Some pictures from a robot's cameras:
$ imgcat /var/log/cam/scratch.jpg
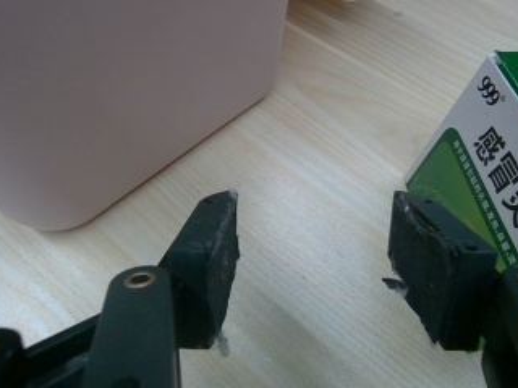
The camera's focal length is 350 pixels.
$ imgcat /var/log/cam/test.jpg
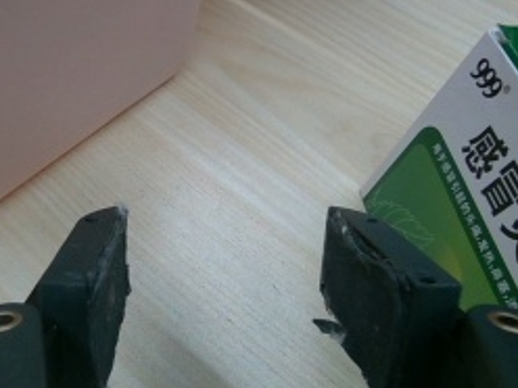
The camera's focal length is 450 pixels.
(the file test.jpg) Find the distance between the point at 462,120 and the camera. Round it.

0.14 meters.

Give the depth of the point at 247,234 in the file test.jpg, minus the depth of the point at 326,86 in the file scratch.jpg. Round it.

-0.05 meters.

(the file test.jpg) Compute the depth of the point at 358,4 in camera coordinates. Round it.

0.26 meters.

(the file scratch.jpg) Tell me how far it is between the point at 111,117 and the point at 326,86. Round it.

0.13 meters.

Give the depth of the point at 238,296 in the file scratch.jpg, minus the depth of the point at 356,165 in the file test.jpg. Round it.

-0.05 meters.

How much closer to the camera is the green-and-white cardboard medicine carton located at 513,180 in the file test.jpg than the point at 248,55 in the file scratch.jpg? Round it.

0.04 meters.

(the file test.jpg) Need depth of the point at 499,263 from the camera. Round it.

0.12 meters.

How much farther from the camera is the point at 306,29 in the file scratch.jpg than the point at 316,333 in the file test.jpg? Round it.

0.09 meters.

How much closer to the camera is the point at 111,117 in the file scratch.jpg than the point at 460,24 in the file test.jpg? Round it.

0.15 meters.

